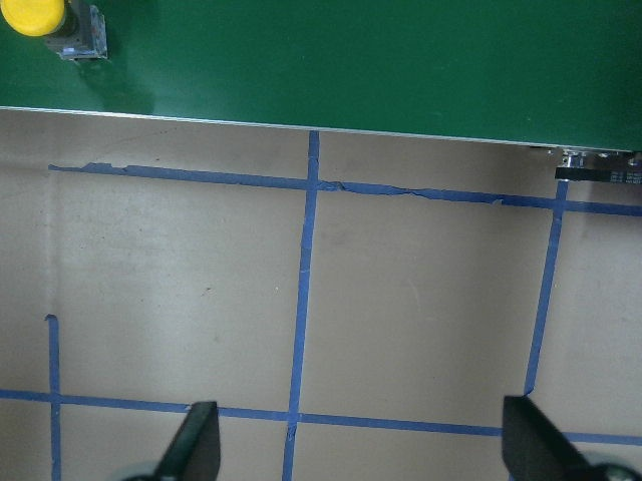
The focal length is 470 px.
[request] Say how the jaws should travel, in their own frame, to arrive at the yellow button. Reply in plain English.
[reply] 0.201 metres to the left, 0.186 metres up and 0.161 metres forward, gripper frame.
